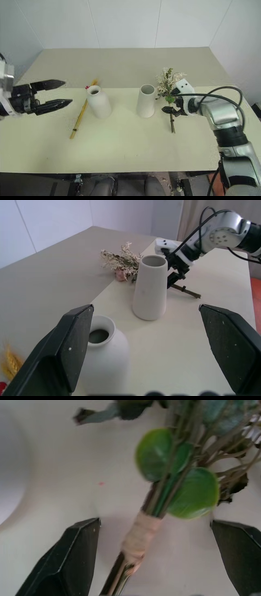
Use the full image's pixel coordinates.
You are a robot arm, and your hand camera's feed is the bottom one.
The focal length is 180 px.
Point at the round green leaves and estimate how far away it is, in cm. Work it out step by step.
Pixel: (192, 493)
Edge pixels: (183, 518), (212, 473)
Apparent size = √((212 - 183)² + (518 - 473)²) = 54 px
Real size ≈ 2.5 cm
Distance from the camera = focal length × real size / apparent size = 180 × 2.5 / 54 = 8.3 cm
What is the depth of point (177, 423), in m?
0.079
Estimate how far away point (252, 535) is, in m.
0.072
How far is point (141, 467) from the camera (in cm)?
8.3
